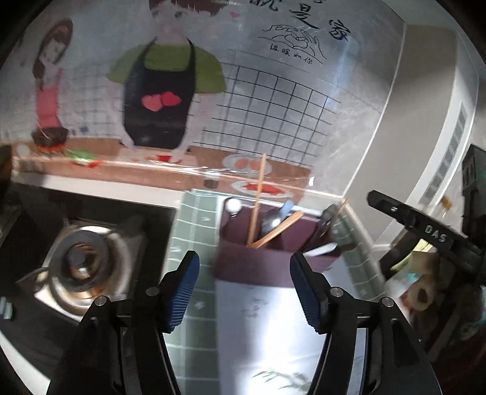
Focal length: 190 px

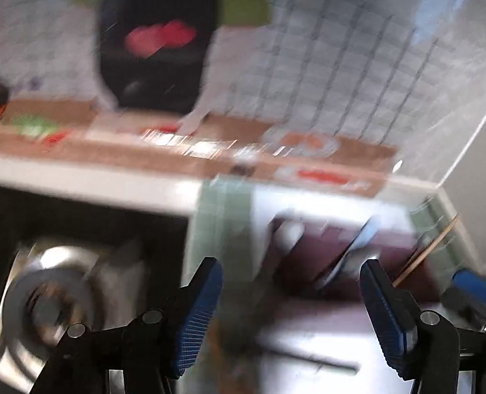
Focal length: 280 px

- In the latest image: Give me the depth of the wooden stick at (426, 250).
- That's 26.1 cm.
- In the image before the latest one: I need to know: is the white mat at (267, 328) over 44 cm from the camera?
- Nope.
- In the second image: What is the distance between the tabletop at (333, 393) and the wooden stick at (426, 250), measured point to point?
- Straight line: 19.9 cm.
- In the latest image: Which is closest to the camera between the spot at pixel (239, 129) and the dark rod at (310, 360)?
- The dark rod at (310, 360) is the nearer one.
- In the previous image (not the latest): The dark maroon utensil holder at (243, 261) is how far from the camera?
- It's about 25.3 cm away.
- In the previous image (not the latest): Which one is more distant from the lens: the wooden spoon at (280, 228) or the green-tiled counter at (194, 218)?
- The green-tiled counter, by depth.
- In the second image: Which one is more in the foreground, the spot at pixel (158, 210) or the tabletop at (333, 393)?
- The tabletop at (333, 393) is nearer.
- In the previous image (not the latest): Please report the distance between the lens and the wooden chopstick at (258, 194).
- Somewhere near 28.6 cm.
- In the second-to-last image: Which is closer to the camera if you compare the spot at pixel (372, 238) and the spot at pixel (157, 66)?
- The spot at pixel (157, 66), I think.
